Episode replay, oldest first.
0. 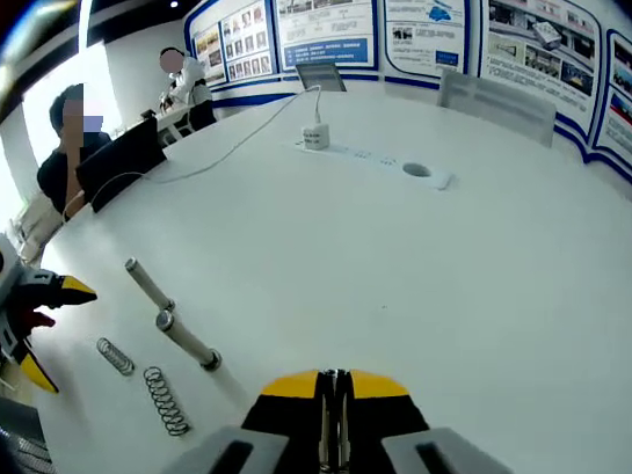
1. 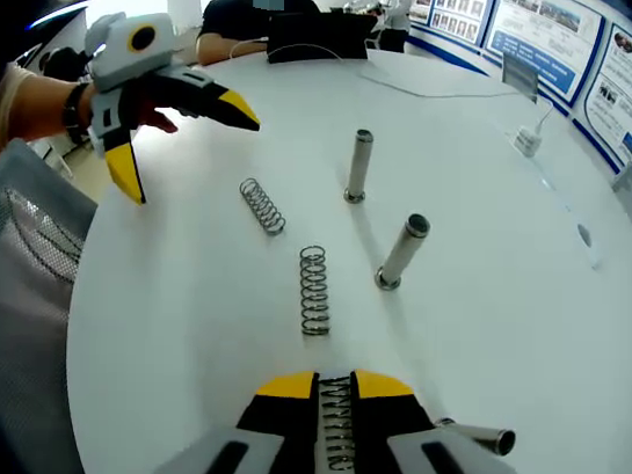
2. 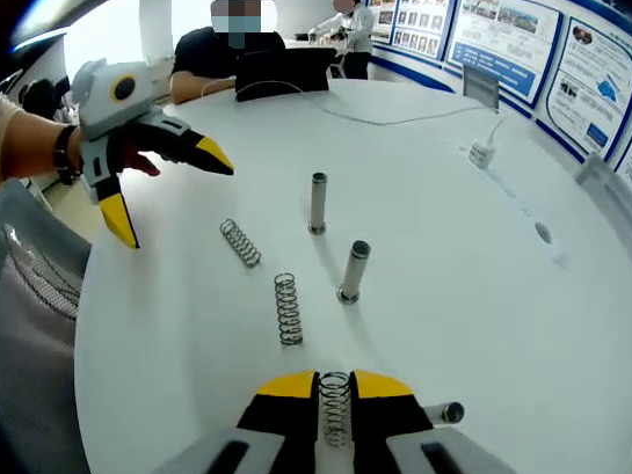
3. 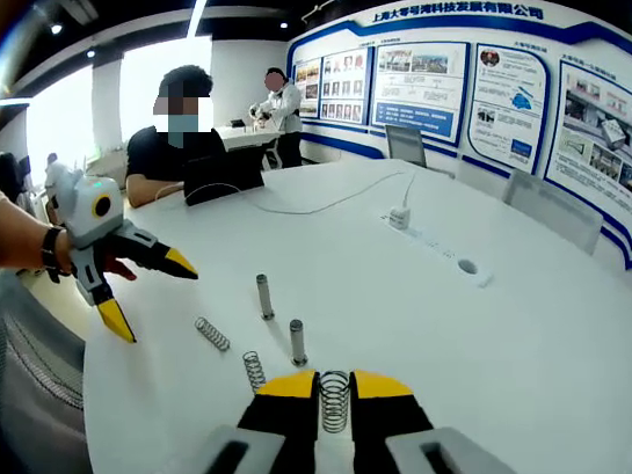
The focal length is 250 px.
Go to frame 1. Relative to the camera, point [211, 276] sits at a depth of 15 cm.
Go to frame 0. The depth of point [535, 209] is 23 cm.
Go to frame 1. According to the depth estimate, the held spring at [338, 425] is 10 cm from the camera.
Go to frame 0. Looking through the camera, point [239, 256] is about 22 cm away.
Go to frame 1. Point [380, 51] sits 53 cm from the camera.
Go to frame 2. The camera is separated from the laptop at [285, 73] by 47 cm.
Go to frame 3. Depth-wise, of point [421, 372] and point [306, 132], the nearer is point [421, 372].
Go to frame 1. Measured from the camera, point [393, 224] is 17 cm away.
